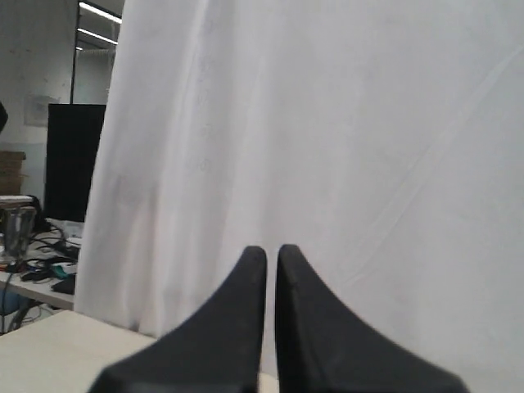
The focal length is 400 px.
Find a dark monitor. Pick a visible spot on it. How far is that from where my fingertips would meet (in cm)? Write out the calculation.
Where the fingertips would meet: at (266, 294), depth ≈ 12.0 cm
Dark monitor: at (73, 160), depth ≈ 128.5 cm
Forward = object depth - fingertip depth = 128.5 - 12.0 = 116.5 cm
Right of the fingertips ≈ -59.5 cm
Down from the fingertips ≈ -9.6 cm
Straight-line distance = √(forward² + right² + down²) = √(116.5² + (-59.5)² + (-9.6)²) = 131.2 cm
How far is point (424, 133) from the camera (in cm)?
70.3
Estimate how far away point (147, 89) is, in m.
0.906
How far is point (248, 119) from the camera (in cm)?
81.5
